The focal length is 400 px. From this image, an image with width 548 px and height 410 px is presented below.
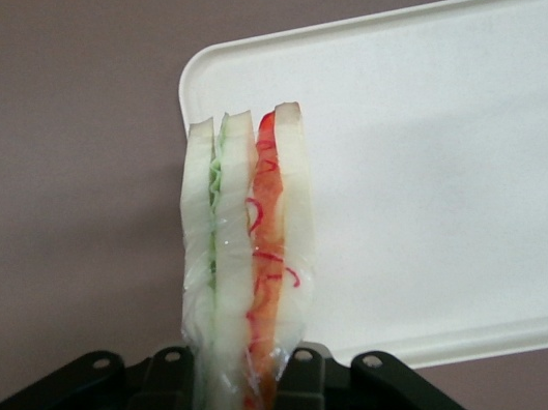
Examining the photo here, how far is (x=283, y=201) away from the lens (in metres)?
0.147

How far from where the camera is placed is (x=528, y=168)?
11.81 inches

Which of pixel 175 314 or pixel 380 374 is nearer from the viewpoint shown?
pixel 380 374

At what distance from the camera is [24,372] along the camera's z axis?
1.108 feet

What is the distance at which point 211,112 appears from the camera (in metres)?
0.298

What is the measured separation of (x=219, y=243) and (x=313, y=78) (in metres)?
0.192

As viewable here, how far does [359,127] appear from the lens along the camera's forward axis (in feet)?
0.980

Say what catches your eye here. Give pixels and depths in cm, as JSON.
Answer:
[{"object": "sandwich", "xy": [247, 252], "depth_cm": 13.8}]

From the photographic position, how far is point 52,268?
324 mm

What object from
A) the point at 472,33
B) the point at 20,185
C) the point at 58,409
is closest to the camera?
the point at 58,409

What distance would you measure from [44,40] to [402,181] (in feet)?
0.956

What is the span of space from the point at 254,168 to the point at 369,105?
16.9 cm

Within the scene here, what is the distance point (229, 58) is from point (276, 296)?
0.217m

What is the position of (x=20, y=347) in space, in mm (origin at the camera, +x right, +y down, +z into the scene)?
(-209, 117, 335)

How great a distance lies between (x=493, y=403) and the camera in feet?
1.073

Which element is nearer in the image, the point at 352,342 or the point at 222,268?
the point at 222,268

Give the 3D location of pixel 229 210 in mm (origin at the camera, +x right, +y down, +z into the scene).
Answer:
(-16, 2, 148)

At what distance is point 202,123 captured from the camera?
0.186 meters
